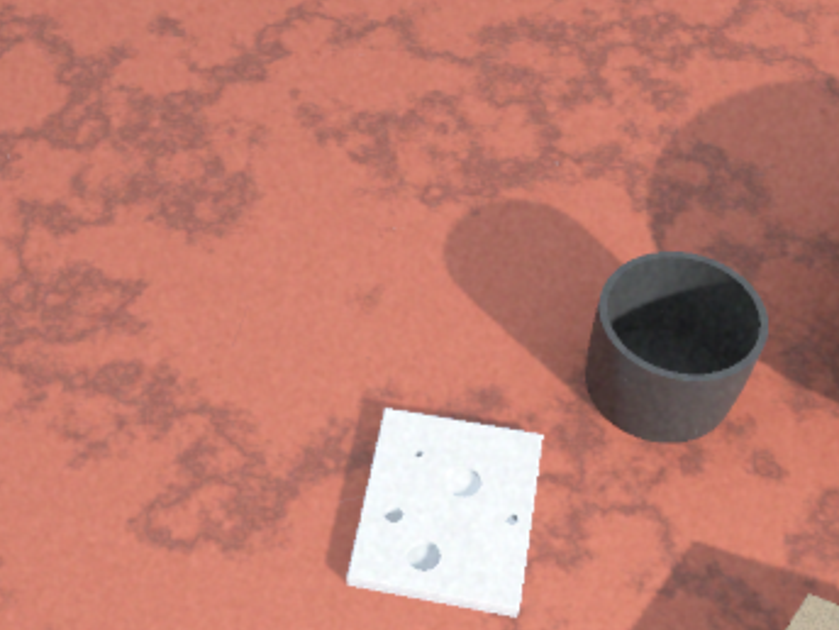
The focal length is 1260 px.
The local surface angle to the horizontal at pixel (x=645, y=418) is 86°.
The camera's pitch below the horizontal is 51°.
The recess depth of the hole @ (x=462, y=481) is 0.4 cm.
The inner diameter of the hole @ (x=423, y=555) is 1.6 cm.
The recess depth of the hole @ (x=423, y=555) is 0.5 cm.
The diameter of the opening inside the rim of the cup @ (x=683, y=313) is 6.9 cm.
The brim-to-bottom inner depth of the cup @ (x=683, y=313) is 5.2 cm.
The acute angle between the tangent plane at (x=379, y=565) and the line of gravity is 90°.
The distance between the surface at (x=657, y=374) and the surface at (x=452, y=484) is 10.5 cm.
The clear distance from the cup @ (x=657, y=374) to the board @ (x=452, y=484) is 3.5 cm.
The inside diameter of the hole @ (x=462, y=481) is 1.7 cm.
